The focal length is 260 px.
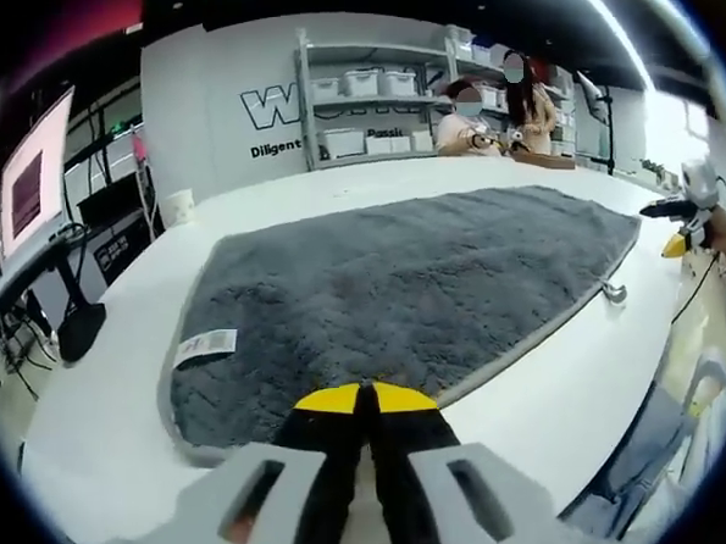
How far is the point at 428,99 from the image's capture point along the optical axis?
6.600 feet

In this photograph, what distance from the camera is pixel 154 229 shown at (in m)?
1.93

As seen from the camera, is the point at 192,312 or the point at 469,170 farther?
the point at 469,170

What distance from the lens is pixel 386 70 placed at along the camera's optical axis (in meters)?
2.33

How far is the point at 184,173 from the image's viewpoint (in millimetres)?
1973

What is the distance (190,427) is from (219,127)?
9.301 feet

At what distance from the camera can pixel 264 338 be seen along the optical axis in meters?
0.16

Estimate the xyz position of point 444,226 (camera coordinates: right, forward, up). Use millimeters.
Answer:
(101, 304, 56)

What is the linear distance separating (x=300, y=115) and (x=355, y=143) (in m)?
0.71

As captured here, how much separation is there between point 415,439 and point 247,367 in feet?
0.36

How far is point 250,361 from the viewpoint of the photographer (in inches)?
5.59

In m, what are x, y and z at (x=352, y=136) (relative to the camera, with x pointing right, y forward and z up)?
(-0.107, 2.233, 1.304)

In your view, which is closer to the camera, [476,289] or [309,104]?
[476,289]

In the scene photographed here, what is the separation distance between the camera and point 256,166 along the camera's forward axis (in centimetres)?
237.8

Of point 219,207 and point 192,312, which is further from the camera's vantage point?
point 219,207

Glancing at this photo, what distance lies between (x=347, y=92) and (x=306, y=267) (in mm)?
2332

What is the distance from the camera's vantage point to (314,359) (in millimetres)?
143

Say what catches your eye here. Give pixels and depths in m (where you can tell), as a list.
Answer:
- grey towel [408, 290]: 0.196 m
- white label [208, 344]: 0.156 m
- white tabletop [101, 393]
